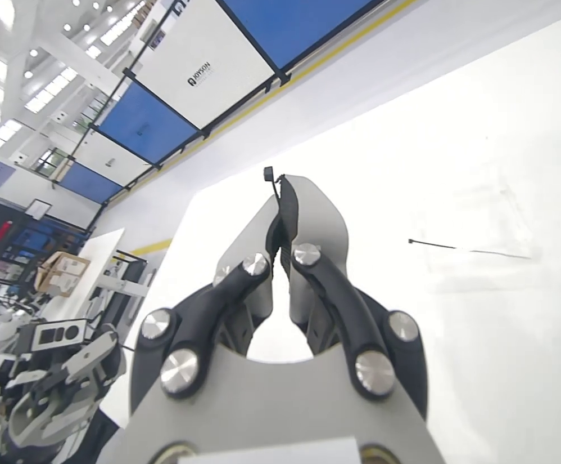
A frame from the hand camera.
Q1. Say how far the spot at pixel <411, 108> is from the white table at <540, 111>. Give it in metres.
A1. 0.17 m.

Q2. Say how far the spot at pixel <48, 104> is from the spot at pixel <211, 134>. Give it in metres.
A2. 3.68 m.

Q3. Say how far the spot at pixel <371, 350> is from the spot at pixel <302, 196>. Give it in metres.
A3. 0.06 m.

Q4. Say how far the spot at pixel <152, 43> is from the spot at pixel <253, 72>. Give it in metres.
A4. 0.89 m.

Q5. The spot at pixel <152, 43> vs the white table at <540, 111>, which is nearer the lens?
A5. The white table at <540, 111>.

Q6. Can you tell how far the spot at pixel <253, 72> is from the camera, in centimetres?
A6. 214 cm.

